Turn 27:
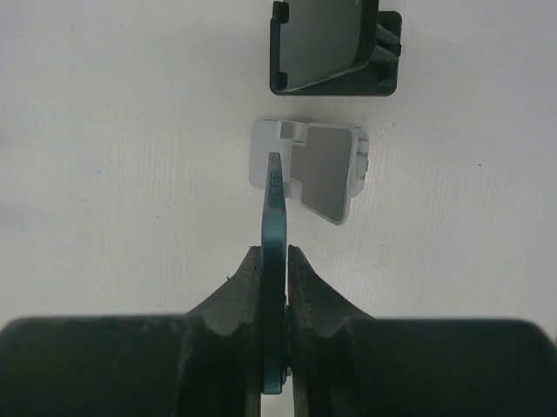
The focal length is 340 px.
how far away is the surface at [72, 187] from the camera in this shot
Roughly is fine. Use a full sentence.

The surface at [72, 187] appears at a camera distance of 36 cm.

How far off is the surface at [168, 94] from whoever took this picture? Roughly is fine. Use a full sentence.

The camera sees the surface at [168, 94] at a depth of 33 cm.

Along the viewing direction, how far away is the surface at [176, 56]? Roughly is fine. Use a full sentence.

The surface at [176, 56] lies at roughly 32 cm from the camera.

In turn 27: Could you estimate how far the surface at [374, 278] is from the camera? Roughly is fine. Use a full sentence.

The surface at [374, 278] is at a depth of 35 cm.

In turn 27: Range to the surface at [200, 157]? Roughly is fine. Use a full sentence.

From where the picture was taken, the surface at [200, 157] is about 34 cm away.

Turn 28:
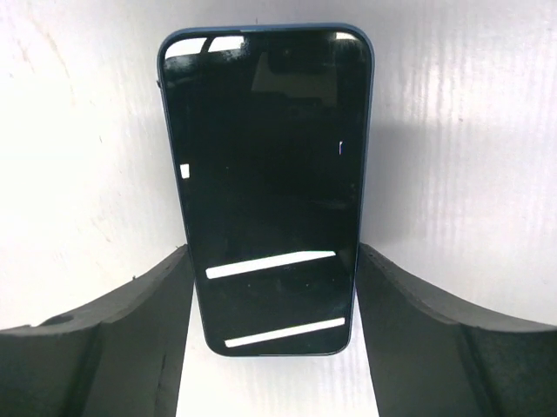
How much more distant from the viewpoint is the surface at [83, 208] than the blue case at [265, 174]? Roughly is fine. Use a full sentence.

The depth of the surface at [83, 208] minus the depth of the blue case at [265, 174] comes out to 5 cm.

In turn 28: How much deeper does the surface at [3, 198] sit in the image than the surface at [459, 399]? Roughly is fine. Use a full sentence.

The additional distance from the camera to the surface at [3, 198], beyond the surface at [459, 399], is 12 cm.

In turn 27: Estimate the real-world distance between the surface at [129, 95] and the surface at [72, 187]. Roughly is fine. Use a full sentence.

The surface at [72, 187] lies at a distance from the surface at [129, 95] of about 12 cm.

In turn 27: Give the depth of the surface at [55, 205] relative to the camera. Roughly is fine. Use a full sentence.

The z-distance from the camera to the surface at [55, 205] is 37 cm.

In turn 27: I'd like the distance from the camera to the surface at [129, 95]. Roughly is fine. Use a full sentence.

The surface at [129, 95] sits 34 cm from the camera.

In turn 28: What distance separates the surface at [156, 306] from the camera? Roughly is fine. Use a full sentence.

The surface at [156, 306] lies at roughly 10 cm from the camera.

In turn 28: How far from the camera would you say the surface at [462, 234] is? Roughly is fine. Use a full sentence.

The surface at [462, 234] is at a depth of 14 cm.

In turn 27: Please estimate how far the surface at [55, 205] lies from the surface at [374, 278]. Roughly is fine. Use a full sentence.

Going straight from the surface at [55, 205] to the surface at [374, 278] covers 35 cm.

